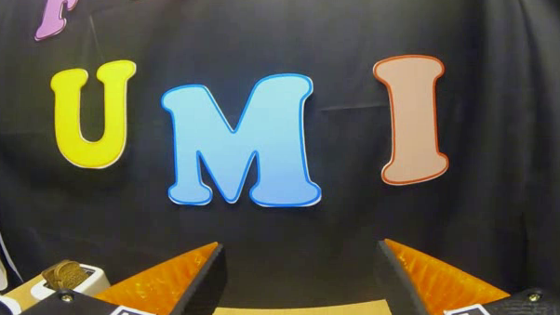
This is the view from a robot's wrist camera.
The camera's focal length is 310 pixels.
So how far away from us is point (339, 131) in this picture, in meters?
0.578
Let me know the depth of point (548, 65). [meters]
0.412
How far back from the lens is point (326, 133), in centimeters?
58.1
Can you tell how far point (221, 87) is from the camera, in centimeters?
60.2
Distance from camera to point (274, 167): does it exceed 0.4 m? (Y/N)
Y
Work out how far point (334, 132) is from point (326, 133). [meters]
0.017
